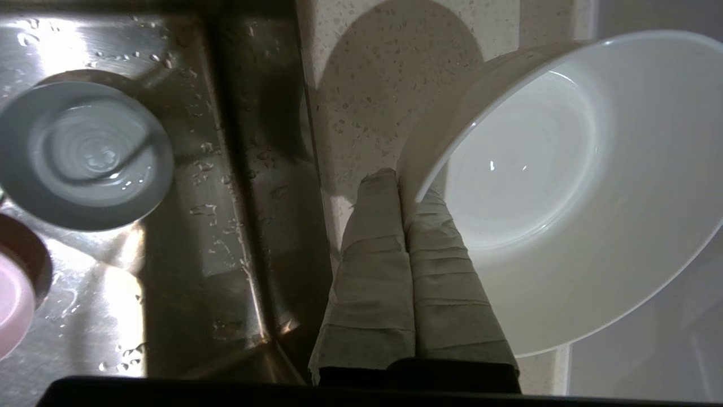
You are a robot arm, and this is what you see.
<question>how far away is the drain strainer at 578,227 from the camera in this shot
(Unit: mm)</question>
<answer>no drain strainer visible</answer>
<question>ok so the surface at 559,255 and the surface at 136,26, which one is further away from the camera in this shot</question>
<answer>the surface at 136,26</answer>
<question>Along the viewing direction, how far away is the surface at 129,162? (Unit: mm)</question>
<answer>333 mm</answer>
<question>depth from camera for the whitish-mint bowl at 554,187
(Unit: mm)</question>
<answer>179 mm</answer>
